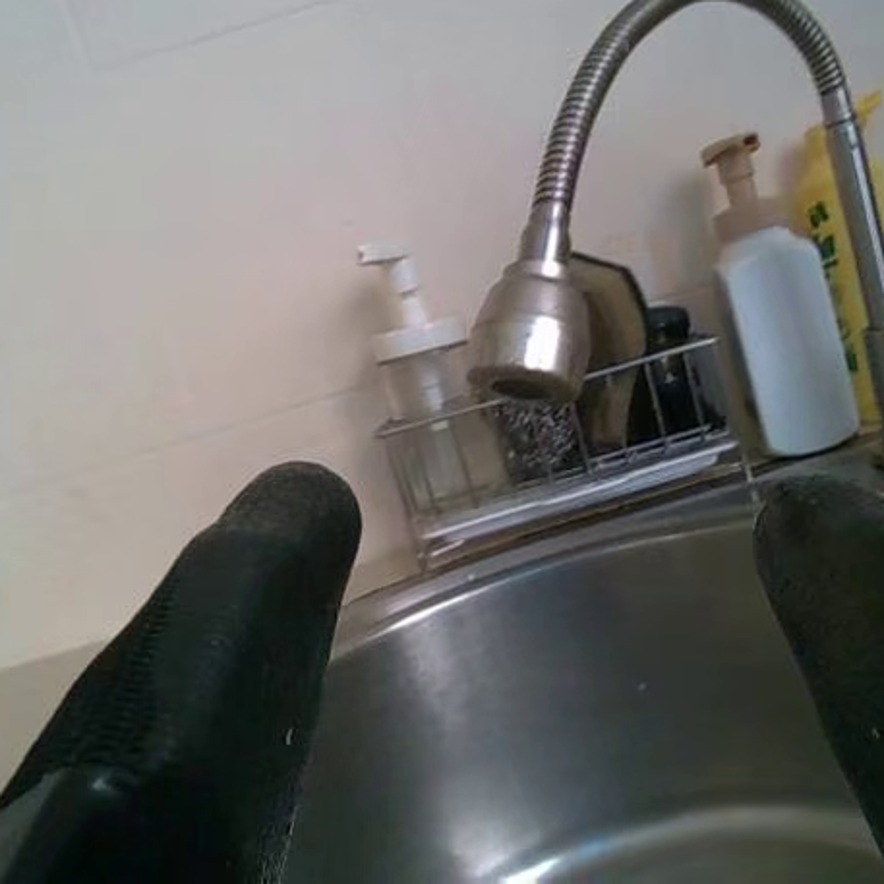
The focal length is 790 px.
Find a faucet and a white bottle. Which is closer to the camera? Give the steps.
Faucet: at (529, 337), depth ≈ 25.2 cm
White bottle: at (786, 351), depth ≈ 44.9 cm
Depths: 25.2 < 44.9
Closer: faucet
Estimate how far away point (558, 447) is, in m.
0.455
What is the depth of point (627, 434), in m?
0.450
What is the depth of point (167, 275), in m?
0.500
